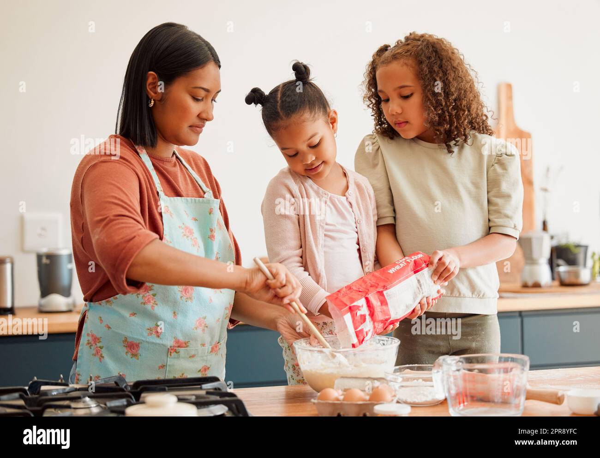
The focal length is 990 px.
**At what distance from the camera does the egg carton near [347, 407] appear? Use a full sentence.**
The egg carton near [347, 407] is at a depth of 179.2cm.

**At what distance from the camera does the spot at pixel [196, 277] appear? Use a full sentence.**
The spot at pixel [196, 277] is at a depth of 193.1cm.

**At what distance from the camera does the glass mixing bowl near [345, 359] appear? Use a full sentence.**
The glass mixing bowl near [345, 359] is at a depth of 198.3cm.

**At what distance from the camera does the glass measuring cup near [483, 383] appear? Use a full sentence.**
The glass measuring cup near [483, 383] is at a depth of 180.7cm.

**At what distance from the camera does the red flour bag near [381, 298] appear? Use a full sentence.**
The red flour bag near [381, 298] is at a depth of 213.0cm.

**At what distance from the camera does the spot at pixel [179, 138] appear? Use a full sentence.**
The spot at pixel [179, 138] is at a depth of 224.7cm.

